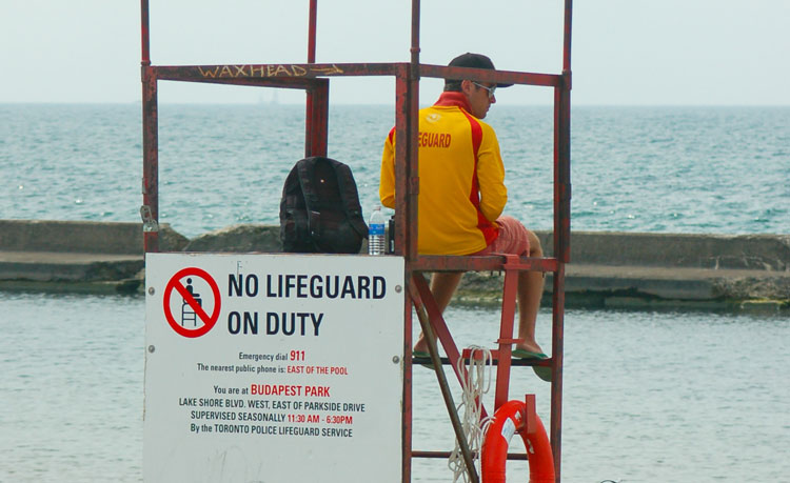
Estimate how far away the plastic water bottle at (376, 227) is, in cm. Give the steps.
Edges: (377, 205), (377, 255)
Real size ≈ 19.4 cm
Size in the image = 255 - 205 = 50 px
Focal length ≈ 3190 px
Distance from the camera = focal length * real size / size in the image = 3190 * 19.4 / 50 = 1237.7 cm
